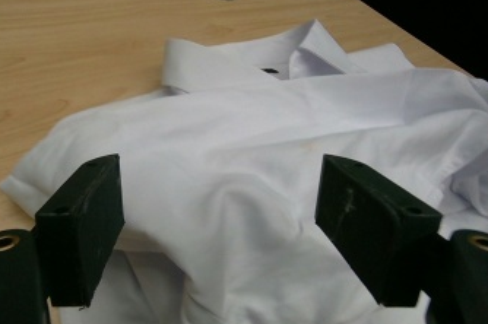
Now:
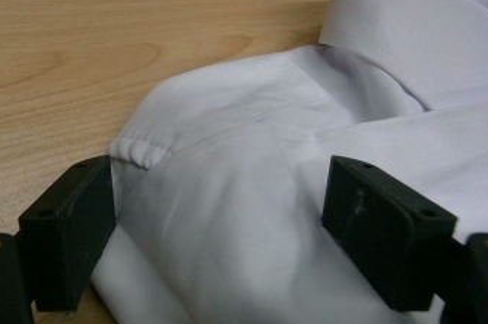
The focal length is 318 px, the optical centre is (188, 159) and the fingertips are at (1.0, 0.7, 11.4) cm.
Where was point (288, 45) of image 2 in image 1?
[150, 90]
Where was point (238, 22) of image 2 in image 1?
[118, 80]
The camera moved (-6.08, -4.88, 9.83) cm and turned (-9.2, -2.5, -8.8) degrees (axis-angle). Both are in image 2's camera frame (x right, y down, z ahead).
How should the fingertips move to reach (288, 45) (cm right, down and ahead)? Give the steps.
In image 1: (150, 90)
Lens distortion: small
Corrected for the turn = (150, 90) rotated by (9.2, 2.5, 8.8) degrees = (178, 30)
Disparity in x = 178 - 288 = -110 px
Pixels from centre = 178 - 188 = -10 px
Depth = (focal length * move right - pixels from centre * move ahead) / disparity = (318 * (-6.08) - (-10) * 9.83) / (-110) = (-1933.44 - (-98.3)) / (-110) = -1835.14 / (-110) = 16.7 cm
Right of the camera = (x - centre x) * depth / focal length = (288 - 188) * 16.7 / 318 = 5.3 cm
Down from the camera = (y - centre y) * depth / focal length = (45 - 159) * 16.7 / 318 = -6.0 cm
From the fingertips = (right, down, depth) - fingertips = (5.3, -6.0, 16.7) - (1.0, 0.7, 11.4) = (4.3, -6.7, 5.3) cm
Is that point where the fingertips would close? no
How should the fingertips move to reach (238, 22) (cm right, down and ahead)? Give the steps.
In image 1: (118, 80)
Lens distortion: small
Corrected for the turn = (118, 80) rotated by (9.2, 2.5, 8.8) degrees = (146, 15)
Disparity in x = 146 - 238 = -92 px
Pixels from centre = 146 - 188 = -42 px
Depth = (focal length * move right - pixels from centre * move ahead) / disparity = (318 * (-6.08) - (-42) * 9.83) / (-92) = (-1933.44 - (-412.86)) / (-92) = -1520.58 / (-92) = 16.5 cm
Right of the camera = (x - centre x) * depth / focal length = (238 - 188) * 16.5 / 318 = 2.6 cm
Down from the camera = (y - centre y) * depth / focal length = (22 - 159) * 16.5 / 318 = -7.1 cm
From the fingertips = (right, down, depth) - fingertips = (2.6, -7.1, 16.5) - (1.0, 0.7, 11.4) = (1.6, -7.8, 5.1) cm
Is that point where the fingertips would close? no
